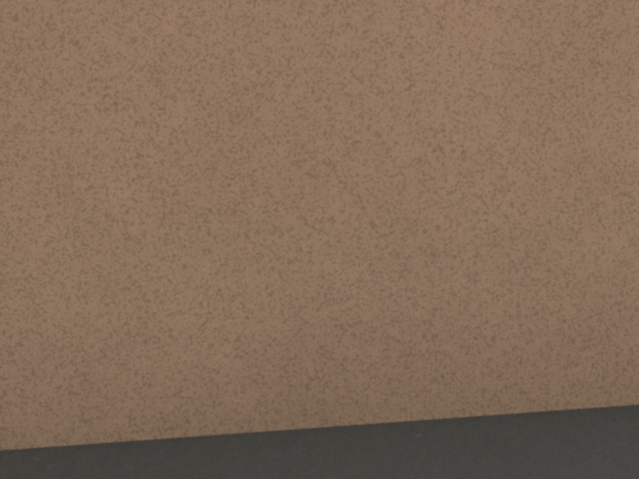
**Question:** How far does point (88,339) sit from point (542,130)?
A. 0.17 m B. 0.09 m C. 0.05 m D. 0.03 m
**Answer:** A

**Question:** What's the camera depth reading for point (519,271)?
A. 0.72 m B. 0.47 m
**Answer:** A

**Question:** Q: distance between point (112,254) and point (25,385)?
A. 0.05 m B. 0.12 m
**Answer:** A

**Question:** what depth is point (368,149) at
A. 0.70 m B. 0.37 m
**Answer:** A

**Question:** I'm wondering how far point (368,149) is from point (621,60).
A. 0.09 m B. 0.14 m
**Answer:** A

**Question:** depth of point (25,385)
A. 2.12 m B. 1.22 m C. 0.70 m D. 0.40 m
**Answer:** C

**Question:** What's the depth of point (542,130) in this frame?
A. 0.70 m B. 1.41 m
**Answer:** A

